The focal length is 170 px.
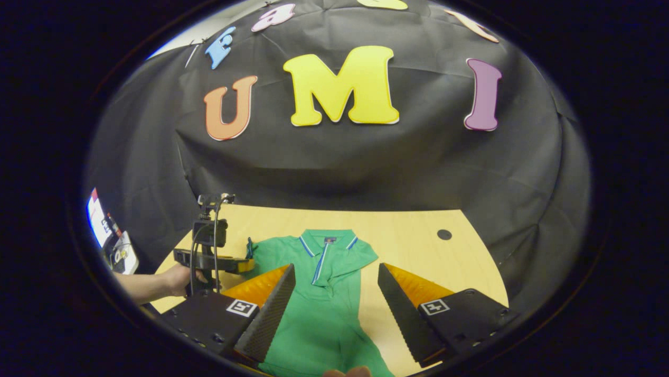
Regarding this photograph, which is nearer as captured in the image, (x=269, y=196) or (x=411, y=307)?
(x=411, y=307)

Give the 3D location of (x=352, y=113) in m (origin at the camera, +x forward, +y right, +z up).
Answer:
(0.456, 0.054, 0.252)

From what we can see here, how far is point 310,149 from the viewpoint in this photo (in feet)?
1.82

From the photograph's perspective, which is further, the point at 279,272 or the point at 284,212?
the point at 284,212

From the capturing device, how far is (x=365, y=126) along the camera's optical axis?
1.547 ft

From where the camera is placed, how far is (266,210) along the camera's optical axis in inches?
25.13

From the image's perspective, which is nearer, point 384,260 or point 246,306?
point 246,306

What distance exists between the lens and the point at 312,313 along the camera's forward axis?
26.2 cm

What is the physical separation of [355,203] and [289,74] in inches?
23.44

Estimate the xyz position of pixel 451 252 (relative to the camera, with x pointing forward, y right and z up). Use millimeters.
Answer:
(383, 352, -216)

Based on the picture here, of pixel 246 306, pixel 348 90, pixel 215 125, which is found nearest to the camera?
pixel 246 306

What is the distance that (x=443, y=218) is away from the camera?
52.9 cm

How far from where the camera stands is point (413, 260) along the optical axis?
387 millimetres

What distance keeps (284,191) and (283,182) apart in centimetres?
5.3

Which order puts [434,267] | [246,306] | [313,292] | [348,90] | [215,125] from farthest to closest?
1. [215,125]
2. [348,90]
3. [434,267]
4. [313,292]
5. [246,306]

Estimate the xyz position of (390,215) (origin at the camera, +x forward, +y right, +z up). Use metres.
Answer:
(0.582, 0.205, -0.110)

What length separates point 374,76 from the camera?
373 mm

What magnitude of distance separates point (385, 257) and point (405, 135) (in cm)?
40.5

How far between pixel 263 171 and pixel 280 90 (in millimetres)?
360

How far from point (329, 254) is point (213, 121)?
0.75 metres

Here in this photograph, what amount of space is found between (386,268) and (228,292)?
127 mm

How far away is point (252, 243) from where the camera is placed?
1.518 ft

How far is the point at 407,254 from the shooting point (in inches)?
16.17
